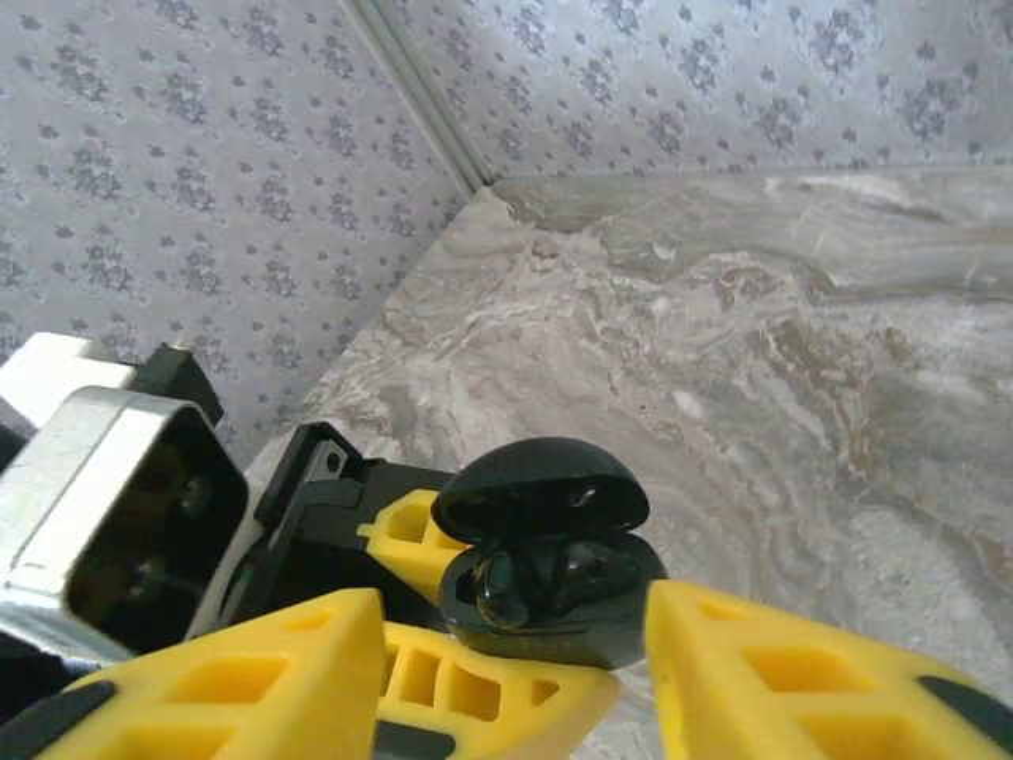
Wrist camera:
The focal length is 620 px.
(1) What's the range from the camera to the case?
Solution: 12.1 cm
(2) the case how wide
Solution: 4.4 cm
